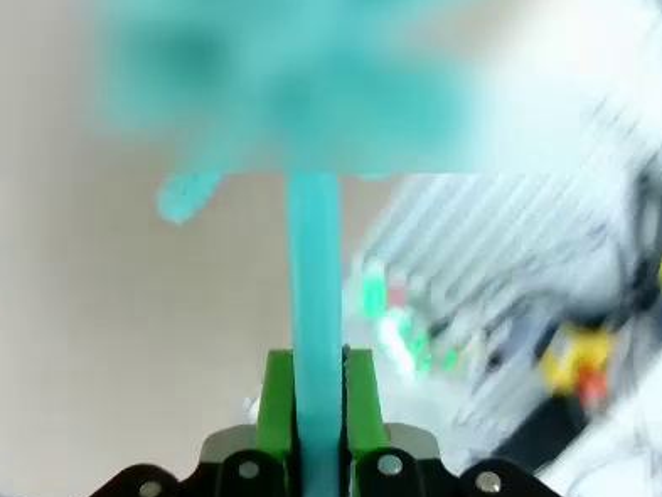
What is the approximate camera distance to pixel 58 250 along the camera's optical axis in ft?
1.252

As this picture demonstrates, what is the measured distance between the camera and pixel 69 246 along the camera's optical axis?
1.256 ft

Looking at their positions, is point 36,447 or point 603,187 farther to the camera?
point 603,187

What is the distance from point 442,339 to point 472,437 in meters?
0.276

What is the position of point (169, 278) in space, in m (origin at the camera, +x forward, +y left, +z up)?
(0.415, 0.112, -0.022)

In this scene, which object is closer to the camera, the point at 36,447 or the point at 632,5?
the point at 36,447

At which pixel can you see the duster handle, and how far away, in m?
[314,260], 0.111 m

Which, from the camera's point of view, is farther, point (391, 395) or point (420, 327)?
point (420, 327)

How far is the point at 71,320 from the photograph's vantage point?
0.415 metres

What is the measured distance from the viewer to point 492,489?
99 mm

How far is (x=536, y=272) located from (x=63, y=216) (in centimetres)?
53.1

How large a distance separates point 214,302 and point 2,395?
0.199 m

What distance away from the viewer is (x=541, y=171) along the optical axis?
0.625 meters

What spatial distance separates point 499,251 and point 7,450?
1.777 feet

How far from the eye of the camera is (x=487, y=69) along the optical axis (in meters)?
0.386

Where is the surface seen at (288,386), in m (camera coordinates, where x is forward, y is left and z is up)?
(0.127, 0.009, -0.029)

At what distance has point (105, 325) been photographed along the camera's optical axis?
0.425 meters

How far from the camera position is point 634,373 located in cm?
74.1
